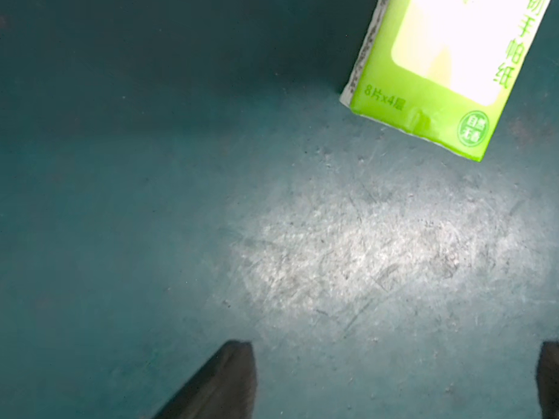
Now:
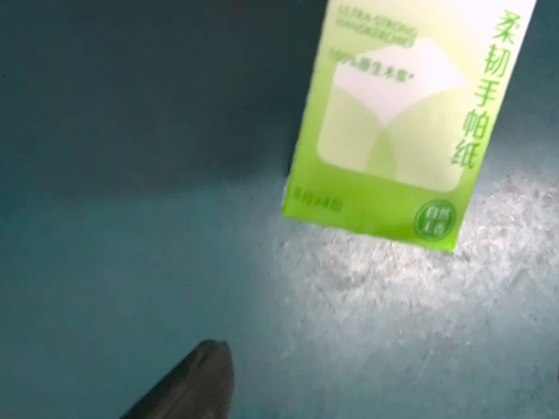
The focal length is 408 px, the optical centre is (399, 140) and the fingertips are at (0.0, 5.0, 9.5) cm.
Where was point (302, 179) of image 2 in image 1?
[374, 77]
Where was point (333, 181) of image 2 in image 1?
[399, 82]
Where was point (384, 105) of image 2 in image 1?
[448, 22]
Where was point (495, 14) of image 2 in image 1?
out of view
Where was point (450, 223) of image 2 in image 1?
[483, 133]
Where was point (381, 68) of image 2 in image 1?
out of view
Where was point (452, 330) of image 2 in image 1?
[456, 251]
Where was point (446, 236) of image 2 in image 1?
[479, 144]
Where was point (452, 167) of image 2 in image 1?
[492, 84]
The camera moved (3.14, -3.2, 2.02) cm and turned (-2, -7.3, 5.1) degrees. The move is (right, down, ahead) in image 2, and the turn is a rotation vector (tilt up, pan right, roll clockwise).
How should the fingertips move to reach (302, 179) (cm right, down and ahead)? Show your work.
Match in image 1: (374, 77)
Lens distortion: small
Without the rotation = (374, 77) rotated by (2, 7.3, -5.1) degrees = (420, 63)
Disparity in x = 420 − 302 = 118 px
Pixels from centre = 420 − 399 = 21 px
Depth = (focal length × move right − pixels from centre × move ahead) / disparity = (408 × 3.14 − 21 × 2.02) / 118 = (1281.12 − 42.42) / 118 = 1238.7 / 118 = 10.5 cm
Right of the camera = (x − centre x) × depth / focal length = (302 − 399) × 10.5 / 408 = -2.5 cm
Down from the camera = (y − centre y) × depth / focal length = (179 − 140) × 10.5 / 408 = 1.0 cm
Offset = (right, down, depth) − fingertips = (-2.5, 1.0, 10.5) − (0.0, 5.0, 9.5) = (-2.5, -4.0, 1.0) cm
Between the fingers? no
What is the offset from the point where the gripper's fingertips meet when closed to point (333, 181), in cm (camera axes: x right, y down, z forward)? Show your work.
Match in image 1: (399, 82)
Lens distortion: small
Without the rotation = (399, 82) rotated by (2, 7.3, -5.1) degrees = (445, 65)
Disparity in y = 65 − 181 = -116 px
Pixels from centre = 65 − 140 = -75 px
Depth = (focal length × move down − pixels from centre × move ahead) / disparity = (408 × (-3.2) − (-75) × 2.02) / (-116) = (-1305.6 − (-151.5)) / (-116) = -1154.1 / (-116) = 9.9 cm
Right of the camera = (x − centre x) × depth / focal length = (333 − 399) × 9.9 / 408 = -1.6 cm
Down from the camera = (y − centre y) × depth / focal length = (181 − 140) × 9.9 / 408 = 1.0 cm
Offset = (right, down, depth) − fingertips = (-1.6, 1.0, 9.9) − (0.0, 5.0, 9.5) = (-1.6, -4.0, 0.4) cm
Between the fingers? no
